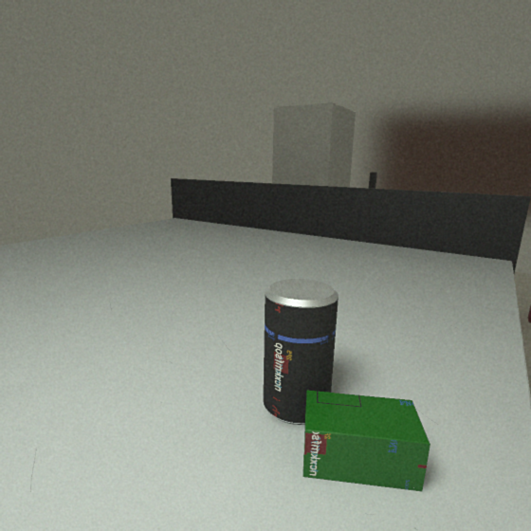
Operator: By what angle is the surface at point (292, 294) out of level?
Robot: 1 degree
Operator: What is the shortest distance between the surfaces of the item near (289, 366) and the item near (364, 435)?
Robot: 6 millimetres
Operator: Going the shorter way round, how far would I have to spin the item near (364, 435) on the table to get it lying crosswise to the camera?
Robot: 8 degrees
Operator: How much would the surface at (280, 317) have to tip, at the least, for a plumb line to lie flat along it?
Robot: 0 degrees
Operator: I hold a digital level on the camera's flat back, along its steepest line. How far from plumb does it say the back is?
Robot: 16 degrees
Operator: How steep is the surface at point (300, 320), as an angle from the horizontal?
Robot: 90 degrees
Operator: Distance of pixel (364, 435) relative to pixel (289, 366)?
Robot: 81 millimetres
